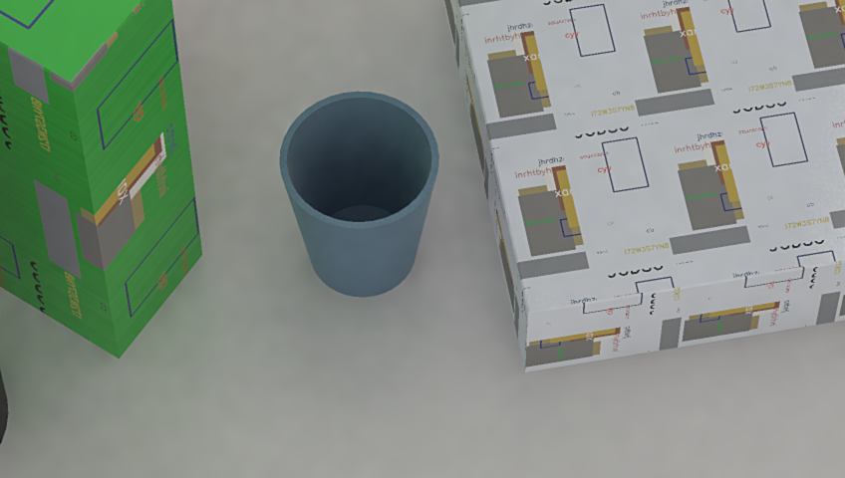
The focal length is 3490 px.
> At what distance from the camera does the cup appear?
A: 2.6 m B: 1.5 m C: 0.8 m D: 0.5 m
B: 1.5 m
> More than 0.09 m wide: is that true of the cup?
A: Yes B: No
B: No
